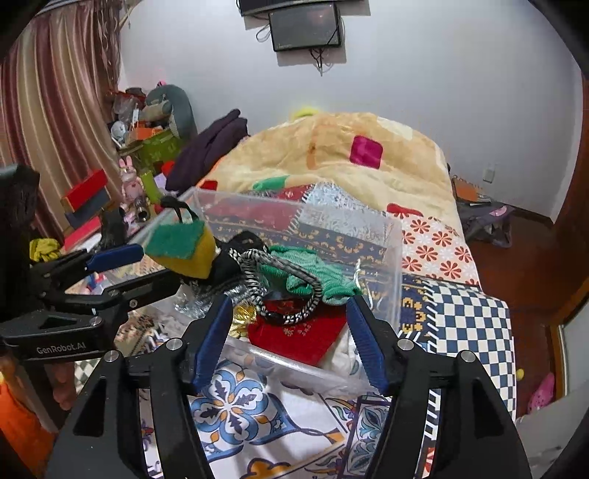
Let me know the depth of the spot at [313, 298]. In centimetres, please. Looks like 15.0 centimetres.
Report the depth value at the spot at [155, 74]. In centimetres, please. It's roughly 124.3 centimetres from the lens.
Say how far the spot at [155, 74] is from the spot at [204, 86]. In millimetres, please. I'd say 556 millimetres.
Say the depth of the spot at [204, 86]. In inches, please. The camera is 50.4 inches from the spot at [204, 86].
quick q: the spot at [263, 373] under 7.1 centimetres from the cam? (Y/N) N.
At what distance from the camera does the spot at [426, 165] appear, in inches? Estimated at 20.4 inches.
